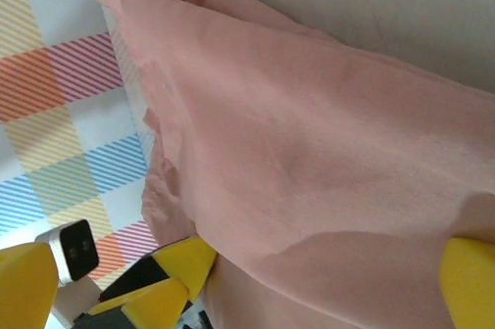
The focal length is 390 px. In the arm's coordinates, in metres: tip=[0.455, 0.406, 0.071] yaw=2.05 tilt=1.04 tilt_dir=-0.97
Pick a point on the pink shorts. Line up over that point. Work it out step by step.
Pink shorts: pixel (323, 154)
Going straight down, the gripper lands at: (364, 199)
Offset right in the image ≈ -0.016 m
Offset up in the image ≈ 0.006 m
Image right, in the arm's axes = (cos(yaw), sin(yaw)) = (cos(2.05), sin(2.05)) = (-0.461, 0.887)
Image up, in the arm's axes = (-sin(yaw), cos(yaw)) = (-0.887, -0.461)
Move = offset right · image right + offset up · image up = -0.016 · (-0.461, 0.887) + 0.006 · (-0.887, -0.461) = (0.002, -0.017) m
New position = tip + move = (0.455, 0.406) + (0.002, -0.017) = (0.457, 0.389) m
Length of the move = √(0.002² + (-0.017)²) = 0.017 m
Lined up to begin with (within 0.02 m)? 0.017 < 0.02, so yes
